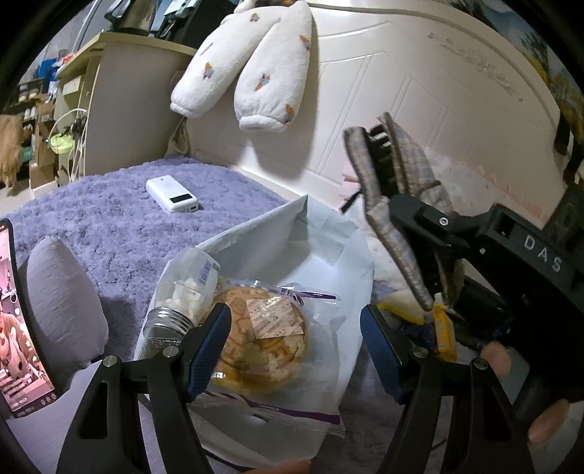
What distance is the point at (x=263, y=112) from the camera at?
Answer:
around 42.3 centimetres
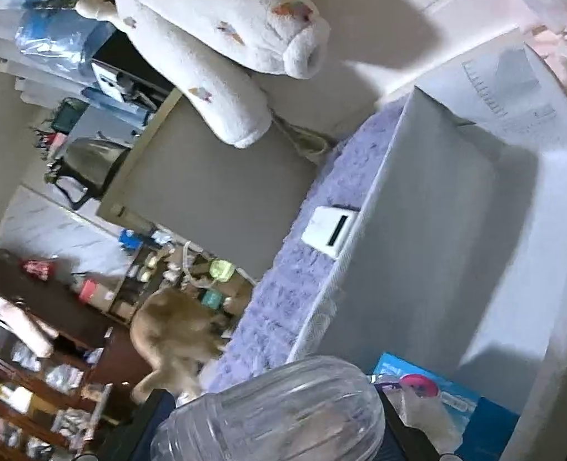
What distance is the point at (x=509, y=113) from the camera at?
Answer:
around 18.5 centimetres
